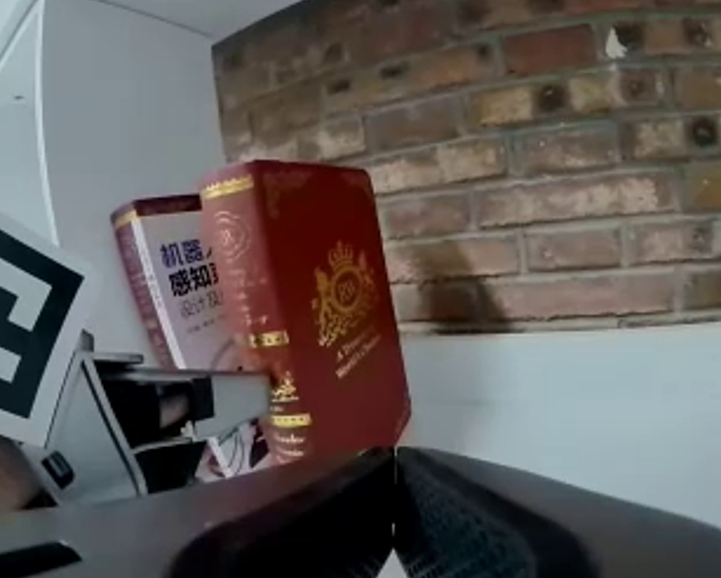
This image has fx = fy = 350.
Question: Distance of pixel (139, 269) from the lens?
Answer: 294 mm

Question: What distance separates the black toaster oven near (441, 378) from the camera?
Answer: not in view

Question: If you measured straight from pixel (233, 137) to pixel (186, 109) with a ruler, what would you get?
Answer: 147 mm

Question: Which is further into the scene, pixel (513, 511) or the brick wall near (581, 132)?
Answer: the brick wall near (581, 132)

